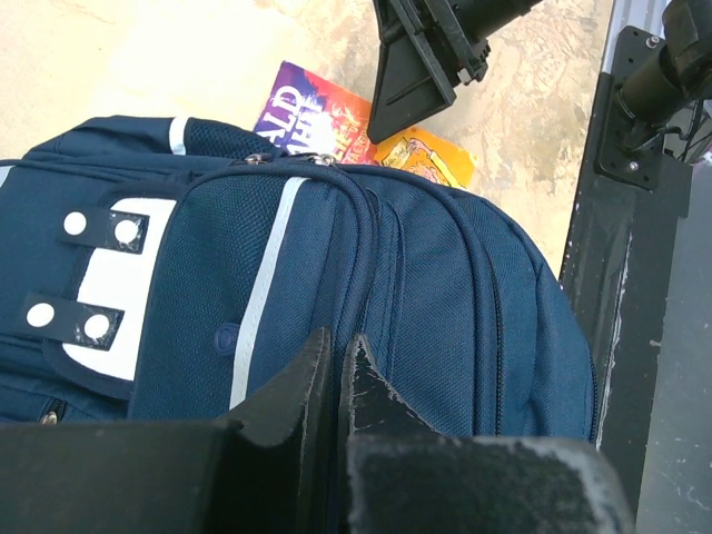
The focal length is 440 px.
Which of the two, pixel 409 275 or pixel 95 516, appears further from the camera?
pixel 409 275

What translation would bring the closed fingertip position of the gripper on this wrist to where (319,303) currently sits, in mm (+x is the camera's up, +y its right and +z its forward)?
(13, -7, 8)

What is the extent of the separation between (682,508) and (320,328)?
43.5 centimetres

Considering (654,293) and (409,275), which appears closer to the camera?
(409,275)

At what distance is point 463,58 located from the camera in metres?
0.29

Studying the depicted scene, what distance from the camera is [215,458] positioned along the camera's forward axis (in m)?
0.03

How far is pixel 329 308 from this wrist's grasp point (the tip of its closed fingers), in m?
0.01

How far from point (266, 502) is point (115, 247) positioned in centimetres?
24.9

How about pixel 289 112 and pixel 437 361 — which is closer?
pixel 437 361

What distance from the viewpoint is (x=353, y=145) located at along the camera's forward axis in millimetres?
411

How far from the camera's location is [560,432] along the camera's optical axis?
0.17 metres

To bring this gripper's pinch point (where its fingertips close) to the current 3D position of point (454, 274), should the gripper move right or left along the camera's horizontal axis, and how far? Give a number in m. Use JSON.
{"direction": "right", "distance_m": 0.042}

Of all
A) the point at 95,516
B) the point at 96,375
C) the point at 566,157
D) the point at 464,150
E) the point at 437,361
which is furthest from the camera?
the point at 566,157

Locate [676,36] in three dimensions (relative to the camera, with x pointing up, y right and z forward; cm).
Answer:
(20.7, 27.7, 37.9)

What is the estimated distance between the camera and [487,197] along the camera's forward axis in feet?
1.42

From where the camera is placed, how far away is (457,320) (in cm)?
15.6

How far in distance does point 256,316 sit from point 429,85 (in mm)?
227

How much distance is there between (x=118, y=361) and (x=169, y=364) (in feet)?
0.25

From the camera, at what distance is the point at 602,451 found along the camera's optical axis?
0.39 meters

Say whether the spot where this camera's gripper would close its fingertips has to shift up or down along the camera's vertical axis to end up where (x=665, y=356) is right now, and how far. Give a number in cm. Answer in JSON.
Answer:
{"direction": "down", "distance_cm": 5.9}

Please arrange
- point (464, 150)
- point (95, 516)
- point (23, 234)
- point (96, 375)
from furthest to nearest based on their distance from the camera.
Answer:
point (464, 150) → point (23, 234) → point (96, 375) → point (95, 516)

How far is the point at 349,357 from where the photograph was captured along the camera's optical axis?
11.5cm

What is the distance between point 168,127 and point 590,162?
412 millimetres

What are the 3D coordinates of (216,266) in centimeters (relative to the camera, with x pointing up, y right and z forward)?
(0.2, -6.1, 17.9)

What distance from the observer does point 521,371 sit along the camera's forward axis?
6.66 inches

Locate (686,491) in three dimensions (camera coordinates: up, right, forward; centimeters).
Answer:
(-20.1, 29.5, 39.2)

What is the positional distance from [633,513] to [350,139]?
1.379 feet
